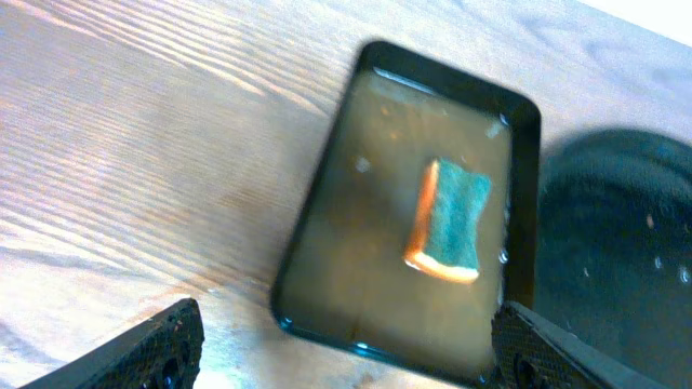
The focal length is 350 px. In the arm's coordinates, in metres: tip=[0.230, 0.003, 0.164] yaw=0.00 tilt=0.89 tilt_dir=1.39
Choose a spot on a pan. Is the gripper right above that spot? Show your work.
Pan: at (357, 249)
Going straight down, the gripper lands at: (294, 336)
Offset right in the image ~ 0.046 m
Offset up in the image ~ 0.066 m
Image right, in the arm's axes = (cos(yaw), sin(yaw)) = (cos(0.00), sin(0.00)) = (1.000, 0.000)
Image up, in the arm's axes = (-sin(yaw), cos(yaw)) = (0.000, 1.000)
Move = offset right * image right + offset up * image up = 0.046 * (1.000, 0.000) + 0.066 * (0.000, 1.000) = (0.046, 0.066) m
Target = tip + move = (0.230, 0.003) + (0.046, 0.066) = (0.276, 0.069) m
Distance to move = sqrt(0.046**2 + 0.066**2) = 0.080 m
Lined up (within 0.02 m)? 0.080 >= 0.02, so no
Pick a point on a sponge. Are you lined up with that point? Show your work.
Sponge: at (451, 219)
Going straight down, the gripper lands at: (294, 336)
Offset right in the image ~ 0.116 m
Offset up in the image ~ 0.088 m
Image right, in the arm's axes = (cos(yaw), sin(yaw)) = (cos(0.00), sin(0.00)) = (1.000, 0.000)
Image up, in the arm's axes = (-sin(yaw), cos(yaw)) = (0.000, 1.000)
Move = offset right * image right + offset up * image up = 0.116 * (1.000, 0.000) + 0.088 * (0.000, 1.000) = (0.116, 0.088) m
Target = tip + move = (0.230, 0.003) + (0.116, 0.088) = (0.346, 0.091) m
Distance to move = sqrt(0.116**2 + 0.088**2) = 0.146 m
Lined up (within 0.02 m)? 0.146 >= 0.02, so no
